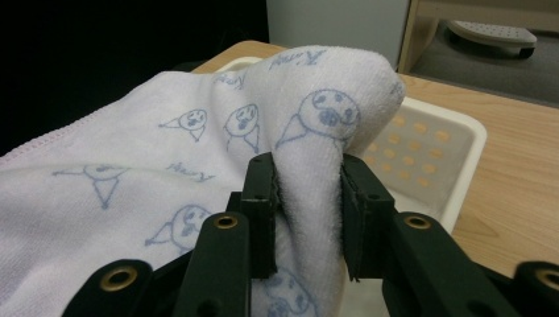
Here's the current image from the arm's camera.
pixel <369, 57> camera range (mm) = 97
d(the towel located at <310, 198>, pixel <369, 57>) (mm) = 52
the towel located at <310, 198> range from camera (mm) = 87
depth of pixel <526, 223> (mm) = 213
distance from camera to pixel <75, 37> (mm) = 765
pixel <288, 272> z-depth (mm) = 85
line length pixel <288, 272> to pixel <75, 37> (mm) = 945
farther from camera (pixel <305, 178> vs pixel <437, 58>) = pixel <437, 58>
